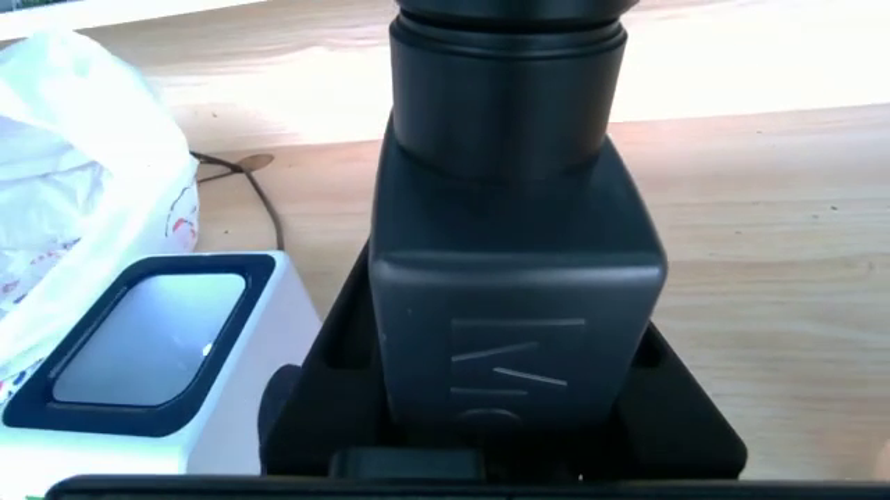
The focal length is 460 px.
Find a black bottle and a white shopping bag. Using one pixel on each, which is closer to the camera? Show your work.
Black bottle: at (520, 264), depth ≈ 5.5 cm
White shopping bag: at (66, 224), depth ≈ 43.6 cm
Comparison: 5.5 < 43.6
Closer: black bottle
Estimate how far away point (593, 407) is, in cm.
7.0
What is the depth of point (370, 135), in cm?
48.7
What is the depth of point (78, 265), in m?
0.256
